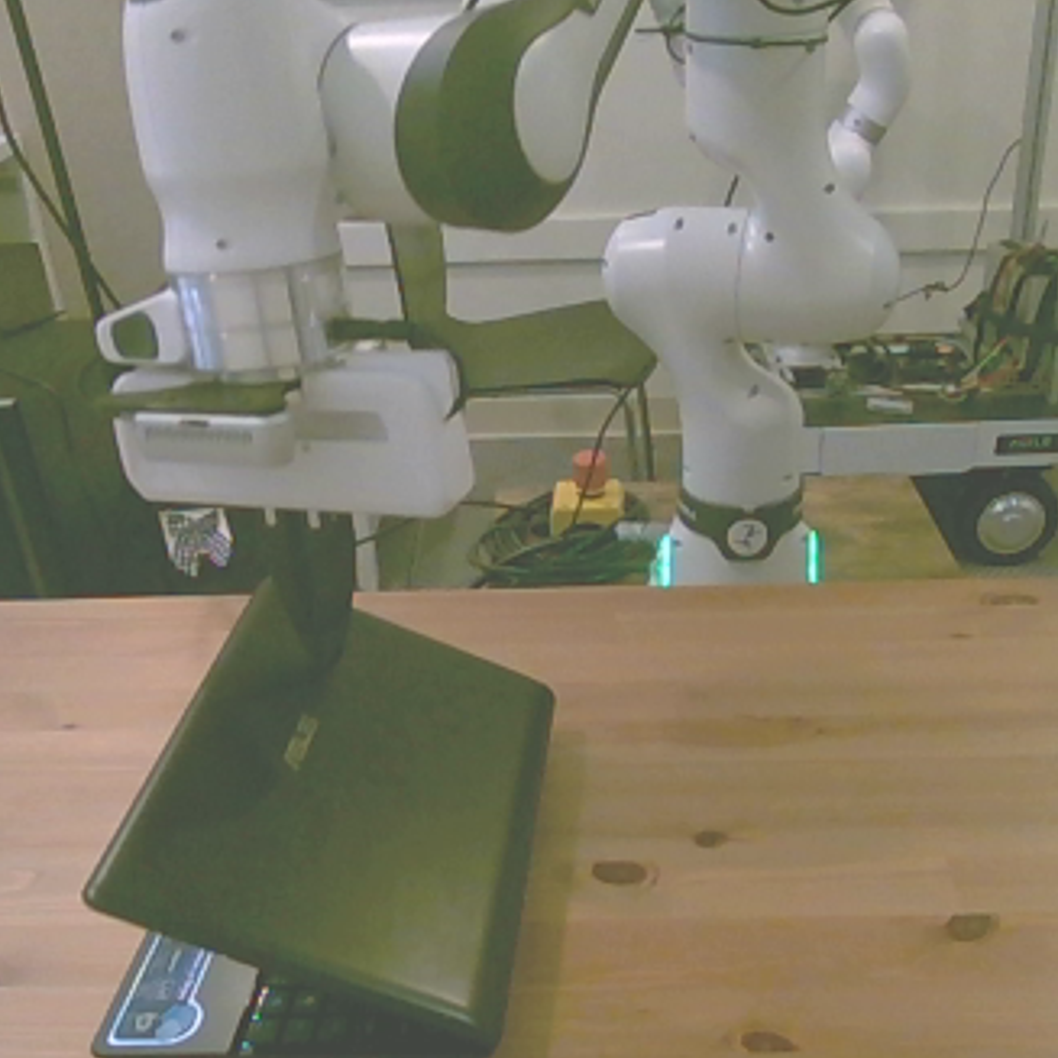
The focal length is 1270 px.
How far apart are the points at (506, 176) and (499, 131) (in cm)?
2.0
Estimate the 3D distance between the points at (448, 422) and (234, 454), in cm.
12.2
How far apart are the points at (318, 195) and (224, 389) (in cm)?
10.5
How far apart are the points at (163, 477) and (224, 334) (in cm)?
11.7
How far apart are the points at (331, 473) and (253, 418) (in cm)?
5.1
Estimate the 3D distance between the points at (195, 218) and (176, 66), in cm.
6.3
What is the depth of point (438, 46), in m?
0.574
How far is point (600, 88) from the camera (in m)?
0.632
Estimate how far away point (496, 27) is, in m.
0.570
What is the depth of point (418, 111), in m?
0.577
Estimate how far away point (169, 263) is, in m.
0.603
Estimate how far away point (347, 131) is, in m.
0.609
